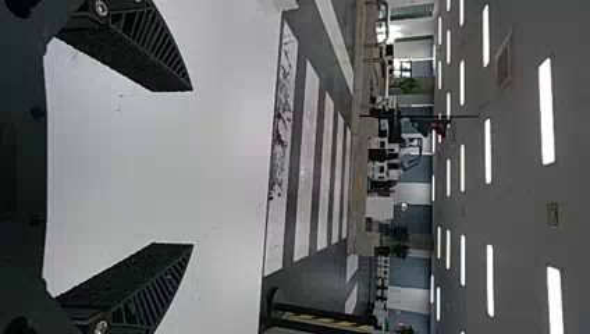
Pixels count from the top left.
Weighing pixel (359, 75) against pixel (540, 84) for camera distance, the nearer is pixel (540, 84).
Measured from the camera, pixel (487, 139) is 5.7 meters away.
In this photo, of pixel (554, 216) and pixel (432, 245), the more distant one is pixel (432, 245).
Pixel (149, 134) has a depth from the camera of 0.4 meters.
The depth of pixel (471, 139) is 7.2 meters.
